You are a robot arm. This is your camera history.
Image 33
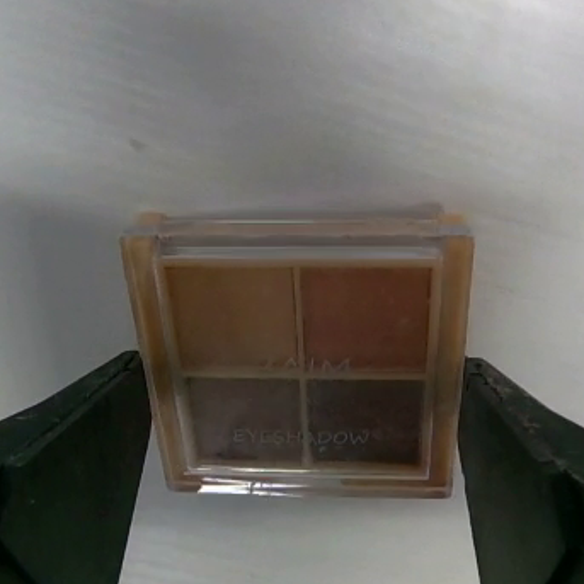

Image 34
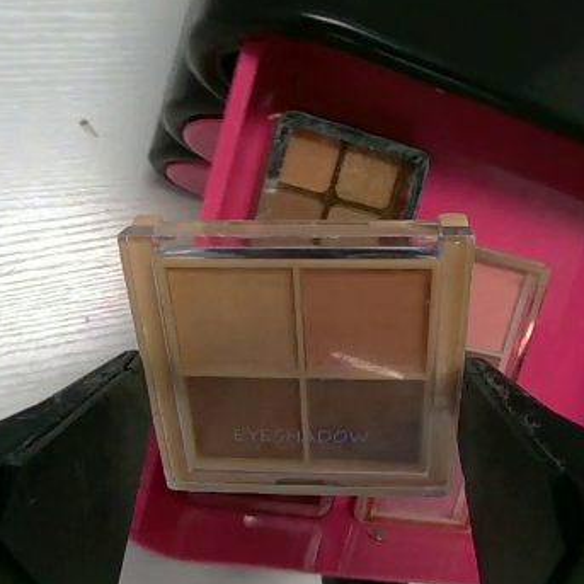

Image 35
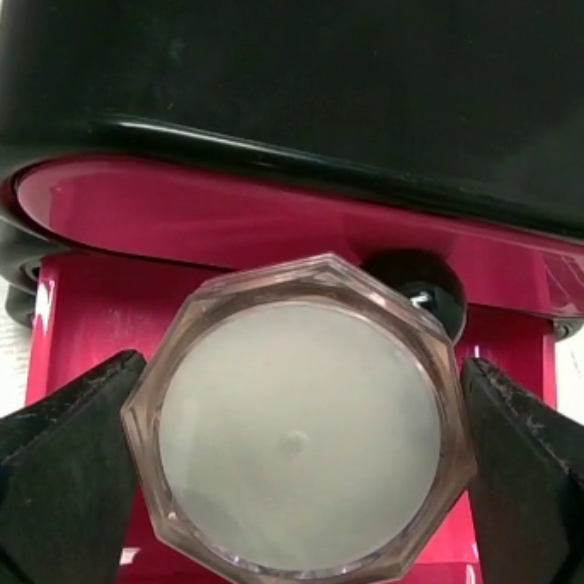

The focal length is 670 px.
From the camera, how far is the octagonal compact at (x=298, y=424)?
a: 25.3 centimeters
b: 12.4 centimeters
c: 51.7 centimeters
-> b
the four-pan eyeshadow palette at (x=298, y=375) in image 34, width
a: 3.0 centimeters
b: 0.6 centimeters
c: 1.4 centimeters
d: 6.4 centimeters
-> d
